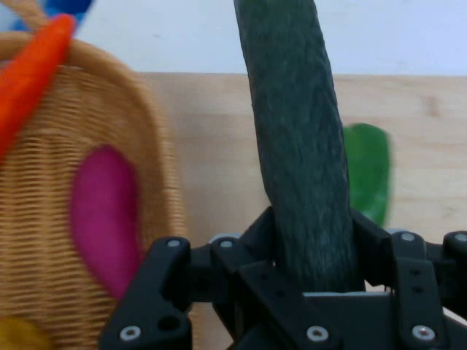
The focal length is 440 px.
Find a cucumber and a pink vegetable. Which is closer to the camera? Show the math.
Cucumber: pixel (294, 100), depth ≈ 16.2 cm
Pink vegetable: pixel (104, 197), depth ≈ 30.5 cm
Comparison: 16.2 < 30.5
Answer: cucumber
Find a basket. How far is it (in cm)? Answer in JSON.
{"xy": [96, 105], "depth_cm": 34.3}
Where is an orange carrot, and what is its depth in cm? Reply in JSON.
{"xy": [26, 76], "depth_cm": 31.4}
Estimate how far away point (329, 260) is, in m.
0.16
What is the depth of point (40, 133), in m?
0.34
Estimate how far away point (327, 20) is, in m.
0.50
